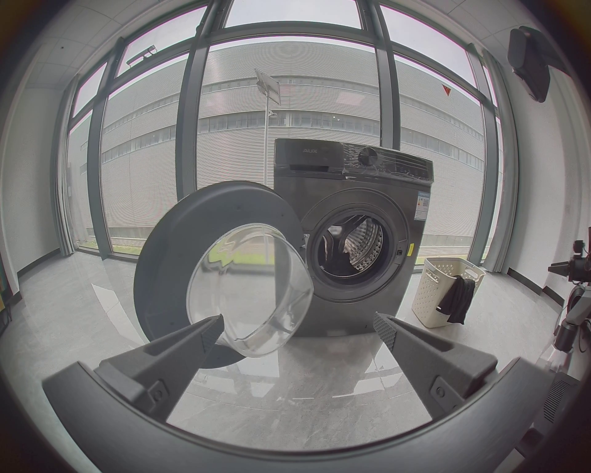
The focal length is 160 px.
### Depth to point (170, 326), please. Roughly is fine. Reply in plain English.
Point (170, 326) lies at roughly 210 mm from the camera.

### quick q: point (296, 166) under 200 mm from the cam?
no

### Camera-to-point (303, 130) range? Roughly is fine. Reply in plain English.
In this image, the depth of point (303, 130) is roughly 993 mm.

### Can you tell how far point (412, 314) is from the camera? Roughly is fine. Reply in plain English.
The z-distance from the camera to point (412, 314) is 813 mm.

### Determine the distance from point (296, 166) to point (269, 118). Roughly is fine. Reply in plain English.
The direct distance between point (296, 166) and point (269, 118) works out to 820 mm.

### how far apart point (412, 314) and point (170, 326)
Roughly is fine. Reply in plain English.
The real-world distance between point (412, 314) and point (170, 326) is approximately 1183 mm.

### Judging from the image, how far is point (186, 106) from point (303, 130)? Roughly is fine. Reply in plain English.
The real-world distance between point (186, 106) and point (303, 130) is approximately 869 mm.

